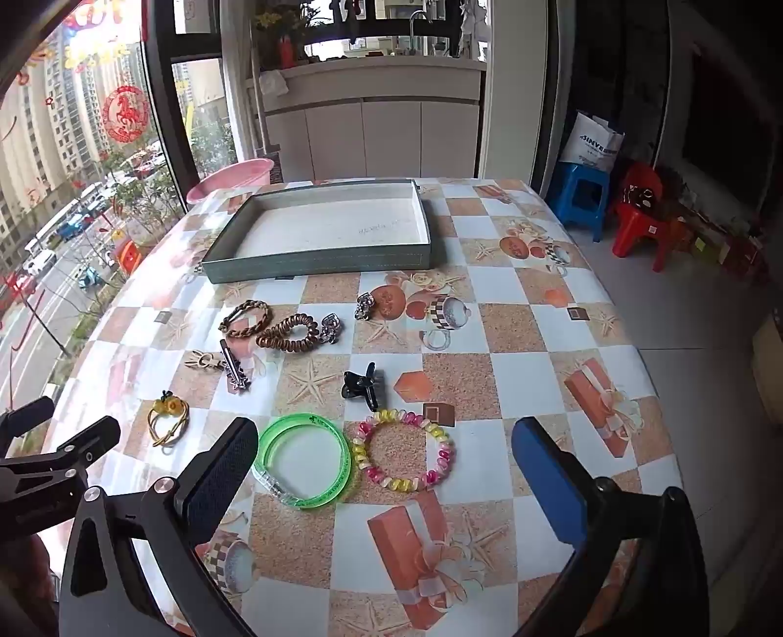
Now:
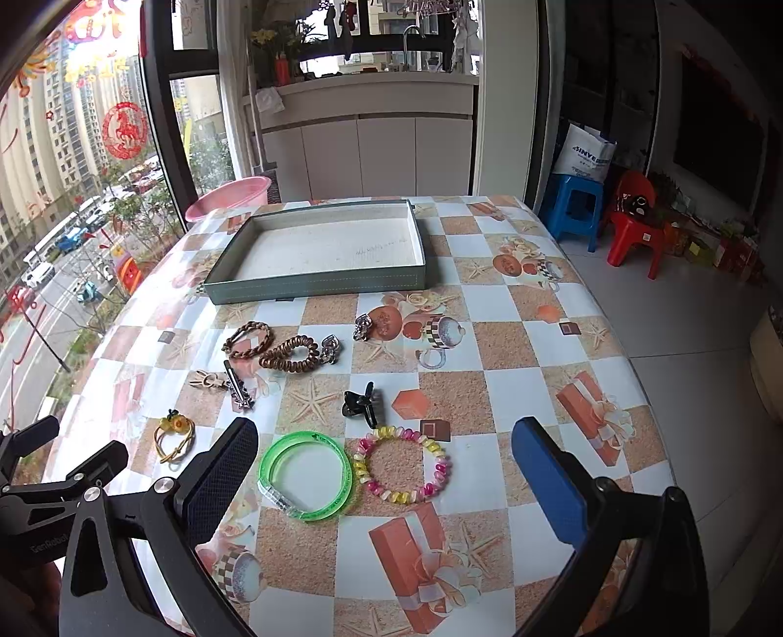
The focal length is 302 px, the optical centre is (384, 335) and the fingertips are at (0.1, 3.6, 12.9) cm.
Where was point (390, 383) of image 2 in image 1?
[392, 364]
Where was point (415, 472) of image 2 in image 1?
[417, 459]
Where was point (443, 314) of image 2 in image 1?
[448, 294]
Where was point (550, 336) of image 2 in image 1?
[558, 321]
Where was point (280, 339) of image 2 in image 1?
[278, 318]
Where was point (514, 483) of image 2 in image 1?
[519, 472]
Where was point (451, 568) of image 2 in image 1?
[453, 561]
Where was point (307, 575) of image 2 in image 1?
[301, 566]
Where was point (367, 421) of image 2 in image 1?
[368, 403]
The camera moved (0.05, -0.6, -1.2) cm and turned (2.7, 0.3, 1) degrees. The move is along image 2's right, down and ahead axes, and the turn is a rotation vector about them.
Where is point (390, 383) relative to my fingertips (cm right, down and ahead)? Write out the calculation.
Same point in image 1: (392, 364)
Lens distortion: small
Corrected for the turn = (392, 364) rotated by (-2.7, -0.3, -1) degrees = (391, 378)
Shift in y = 378 - 383 = -5 px, too small to triangulate
Depth by eye ≈ 27.5 cm
Right of the camera = (x - centre x) · depth / focal length = (390 - 384) · 27.5 / 302 = 0.5 cm
Down from the camera = (y - centre y) · depth / focal length = (383 - 335) · 27.5 / 302 = 4.4 cm
From the fingertips = (right, down, depth) - fingertips = (0.5, 4.4, 27.5) - (0.1, 3.6, 12.9) = (0.4, 0.8, 14.6) cm
Between the fingers? no
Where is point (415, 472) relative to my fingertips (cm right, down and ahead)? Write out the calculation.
Same point in image 1: (417, 459)
Lens distortion: small
Corrected for the turn = (417, 459) rotated by (-2.7, -0.3, -1) degrees = (418, 475)
Shift in x = 418 - 415 = 3 px, too small to triangulate
Depth by eye ≈ 21.6 cm
Right of the camera ≈ 2.4 cm
Down from the camera ≈ 10.7 cm
From the fingertips = (right, down, depth) - fingertips = (2.4, 10.7, 21.6) - (0.1, 3.6, 12.9) = (2.3, 7.1, 8.7) cm
Between the fingers? no
